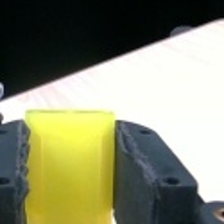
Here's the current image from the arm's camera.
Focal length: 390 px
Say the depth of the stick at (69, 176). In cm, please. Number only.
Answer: 9.7
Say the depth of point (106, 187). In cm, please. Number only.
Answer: 9.9
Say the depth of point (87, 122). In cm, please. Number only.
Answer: 9.6
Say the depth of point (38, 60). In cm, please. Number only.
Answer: 100.9
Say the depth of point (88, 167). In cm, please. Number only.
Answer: 9.7
